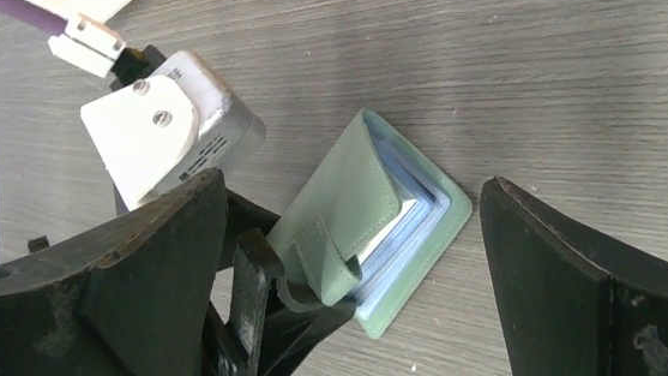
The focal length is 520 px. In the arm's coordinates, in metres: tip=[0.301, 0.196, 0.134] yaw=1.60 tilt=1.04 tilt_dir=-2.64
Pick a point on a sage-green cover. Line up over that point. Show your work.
Sage-green cover: pixel (349, 198)
Spot straight below the gripper: (512, 162)
Gap right in the image ≈ -0.065 m
Gap up in the image ≈ -0.019 m
Image right, in the arm's axes = (cos(yaw), sin(yaw)) = (cos(1.60), sin(1.60)) = (-0.029, 1.000)
Image up, in the arm's axes = (-sin(yaw), cos(yaw)) = (-1.000, -0.029)
Move = gap right × image right + gap up × image up = -0.065 × (-0.029, 1.000) + (-0.019) × (-1.000, -0.029) = (0.021, -0.064) m
New position = tip + move = (0.301, 0.196) + (0.021, -0.064) = (0.322, 0.132) m
Distance to move = √(0.021² + (-0.064)²) = 0.067 m
Already lined up (within 0.02 m)? 0.067 ≥ 0.02, so no
